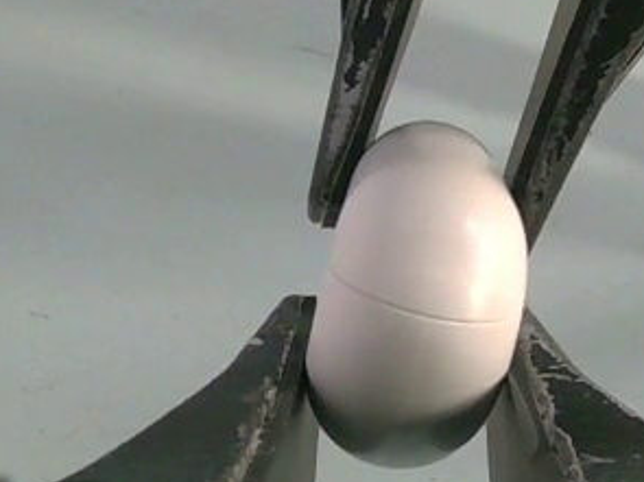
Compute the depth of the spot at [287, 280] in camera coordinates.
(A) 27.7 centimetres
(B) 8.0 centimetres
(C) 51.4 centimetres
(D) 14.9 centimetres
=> (C)
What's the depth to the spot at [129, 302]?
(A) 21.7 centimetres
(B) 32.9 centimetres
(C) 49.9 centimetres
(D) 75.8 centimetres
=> (C)
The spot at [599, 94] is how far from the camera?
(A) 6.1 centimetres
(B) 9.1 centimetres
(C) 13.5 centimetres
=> (C)
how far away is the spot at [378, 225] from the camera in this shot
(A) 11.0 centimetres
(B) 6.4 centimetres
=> (A)
